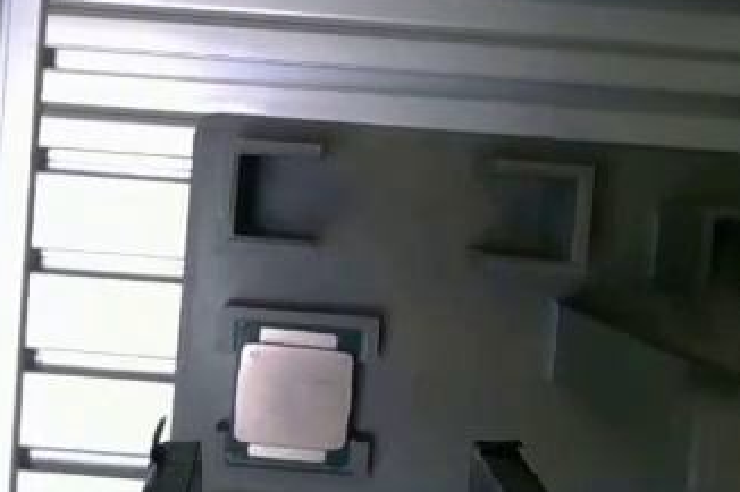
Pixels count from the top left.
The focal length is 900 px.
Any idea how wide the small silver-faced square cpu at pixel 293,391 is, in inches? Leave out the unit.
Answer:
1.7
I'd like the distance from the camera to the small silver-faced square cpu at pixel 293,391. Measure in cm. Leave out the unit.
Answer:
33.1
